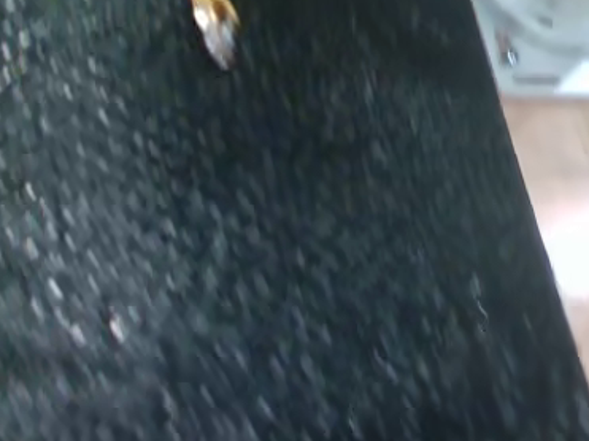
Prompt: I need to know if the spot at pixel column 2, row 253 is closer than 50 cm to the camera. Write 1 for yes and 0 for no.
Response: 1

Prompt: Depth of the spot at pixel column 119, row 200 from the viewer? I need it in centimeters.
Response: ~38.8 cm.

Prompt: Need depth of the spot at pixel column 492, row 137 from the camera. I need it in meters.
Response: ~0.449 m.

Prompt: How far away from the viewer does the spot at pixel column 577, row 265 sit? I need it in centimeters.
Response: ~48.5 cm.

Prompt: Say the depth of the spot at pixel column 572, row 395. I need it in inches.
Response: ~13.9 in.

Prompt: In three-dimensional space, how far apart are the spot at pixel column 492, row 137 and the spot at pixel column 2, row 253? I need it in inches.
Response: ~8.8 in.

